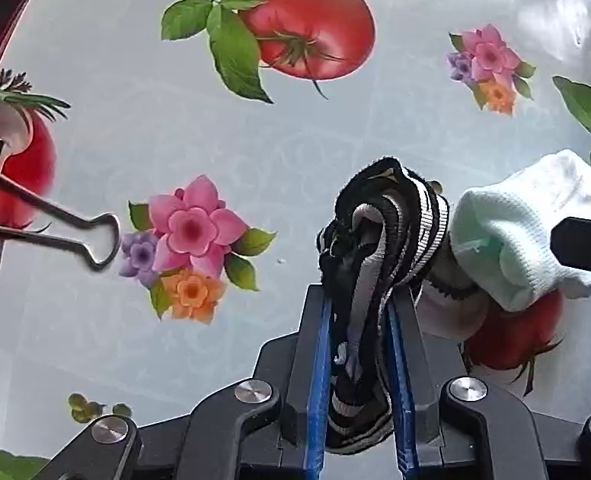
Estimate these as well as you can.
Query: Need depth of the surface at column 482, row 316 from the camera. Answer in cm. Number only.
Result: 20.5
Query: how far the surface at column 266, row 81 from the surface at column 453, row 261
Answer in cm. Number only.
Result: 11.8
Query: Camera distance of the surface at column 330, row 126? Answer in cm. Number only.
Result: 20.4
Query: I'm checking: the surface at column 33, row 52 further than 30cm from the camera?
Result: no
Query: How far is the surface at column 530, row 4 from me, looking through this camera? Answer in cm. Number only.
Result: 24.6
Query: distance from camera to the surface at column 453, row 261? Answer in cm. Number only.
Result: 20.5
